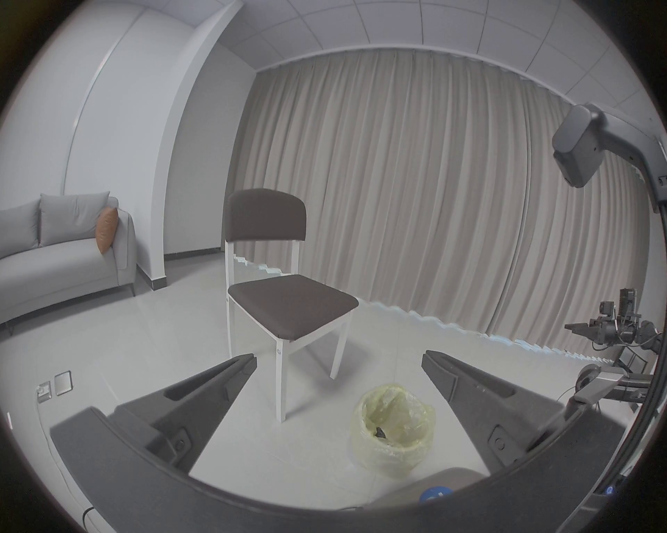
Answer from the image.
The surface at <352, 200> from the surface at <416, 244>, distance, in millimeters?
Approximately 720 mm.
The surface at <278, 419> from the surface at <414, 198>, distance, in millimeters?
Approximately 1749 mm.
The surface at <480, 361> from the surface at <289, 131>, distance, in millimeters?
Approximately 2884 mm.
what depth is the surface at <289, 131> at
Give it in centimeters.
Close to 175.0 cm.
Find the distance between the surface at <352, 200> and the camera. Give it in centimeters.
Roughly 164.6 cm from the viewpoint.
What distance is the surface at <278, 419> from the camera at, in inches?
It's about 21.1 in away.
